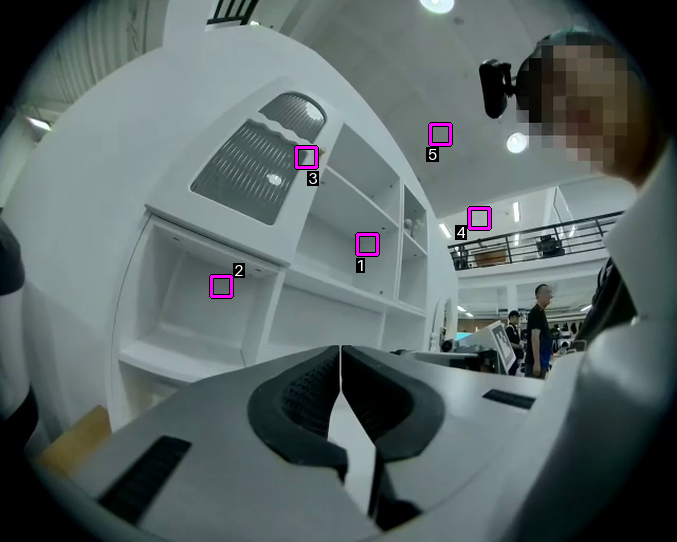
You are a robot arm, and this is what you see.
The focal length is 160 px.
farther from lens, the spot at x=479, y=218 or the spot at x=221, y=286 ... spot at x=479, y=218
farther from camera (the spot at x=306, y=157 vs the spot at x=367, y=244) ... spot at x=367, y=244
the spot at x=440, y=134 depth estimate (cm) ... 302
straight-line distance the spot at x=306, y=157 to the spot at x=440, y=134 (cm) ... 505
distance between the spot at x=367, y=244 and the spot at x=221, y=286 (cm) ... 62
